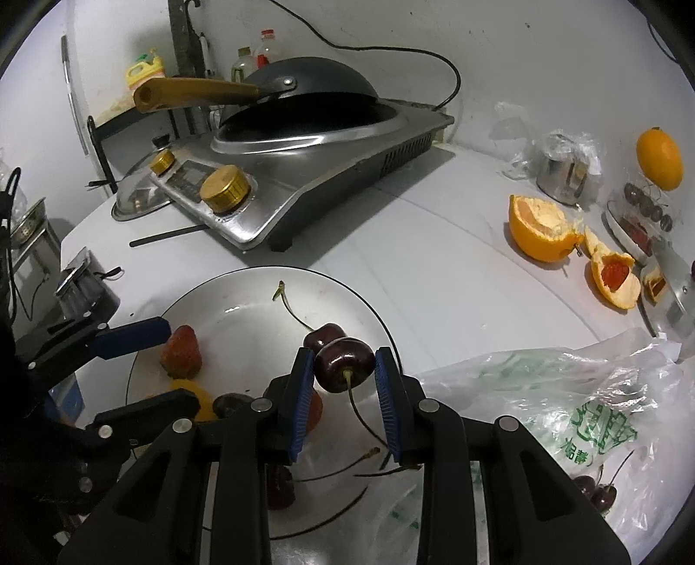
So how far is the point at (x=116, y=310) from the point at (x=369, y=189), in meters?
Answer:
Estimated: 0.349 m.
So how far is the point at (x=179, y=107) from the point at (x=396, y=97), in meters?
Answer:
Estimated: 0.468 m.
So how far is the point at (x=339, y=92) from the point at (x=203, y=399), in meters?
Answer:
Estimated: 0.408 m.
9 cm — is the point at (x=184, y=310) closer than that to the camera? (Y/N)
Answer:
N
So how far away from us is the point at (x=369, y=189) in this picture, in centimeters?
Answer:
33.5 cm, roughly.
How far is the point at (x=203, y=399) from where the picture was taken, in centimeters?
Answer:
It's 13.5 cm away.
